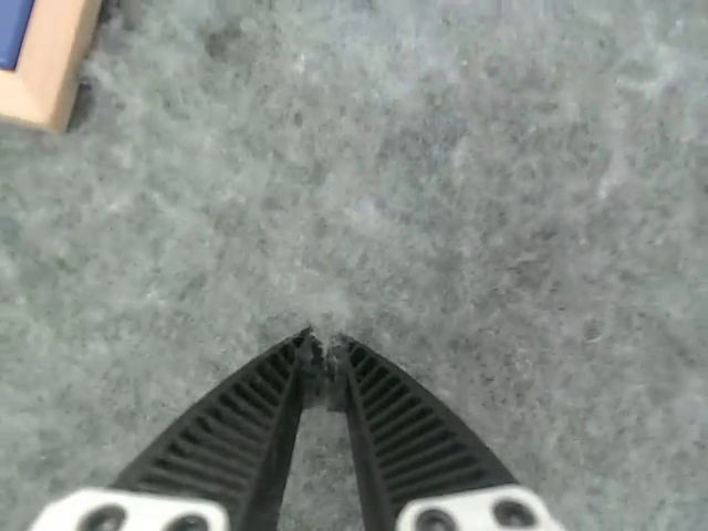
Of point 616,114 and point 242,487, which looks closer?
point 242,487

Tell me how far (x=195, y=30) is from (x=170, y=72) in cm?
1.3

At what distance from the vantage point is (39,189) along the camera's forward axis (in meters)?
0.117

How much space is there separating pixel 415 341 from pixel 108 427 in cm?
8.0

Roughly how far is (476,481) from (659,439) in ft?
0.351

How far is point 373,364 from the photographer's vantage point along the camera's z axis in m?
0.118

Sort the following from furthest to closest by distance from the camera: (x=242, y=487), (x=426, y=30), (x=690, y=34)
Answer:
1. (x=690, y=34)
2. (x=426, y=30)
3. (x=242, y=487)

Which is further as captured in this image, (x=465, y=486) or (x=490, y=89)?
(x=490, y=89)

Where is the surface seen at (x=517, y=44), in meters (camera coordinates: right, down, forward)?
(0.045, -0.065, 0.147)

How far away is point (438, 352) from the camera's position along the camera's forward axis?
14.0cm

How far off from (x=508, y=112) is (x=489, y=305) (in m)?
0.057

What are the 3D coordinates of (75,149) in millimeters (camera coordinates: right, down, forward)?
(-69, -28, 119)

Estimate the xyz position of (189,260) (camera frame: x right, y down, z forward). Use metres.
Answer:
(-0.044, -0.001, 0.125)

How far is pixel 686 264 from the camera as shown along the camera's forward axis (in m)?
0.160

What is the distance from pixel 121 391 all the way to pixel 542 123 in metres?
0.136

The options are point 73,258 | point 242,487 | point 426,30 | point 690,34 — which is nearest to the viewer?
point 242,487

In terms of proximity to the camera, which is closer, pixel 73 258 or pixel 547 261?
pixel 73 258

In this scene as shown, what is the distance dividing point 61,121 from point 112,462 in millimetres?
82

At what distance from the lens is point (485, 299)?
144 millimetres

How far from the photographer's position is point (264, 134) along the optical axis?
13.0 centimetres

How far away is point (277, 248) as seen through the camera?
0.130 m

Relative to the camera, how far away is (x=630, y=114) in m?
0.155

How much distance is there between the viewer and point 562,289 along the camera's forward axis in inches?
5.89
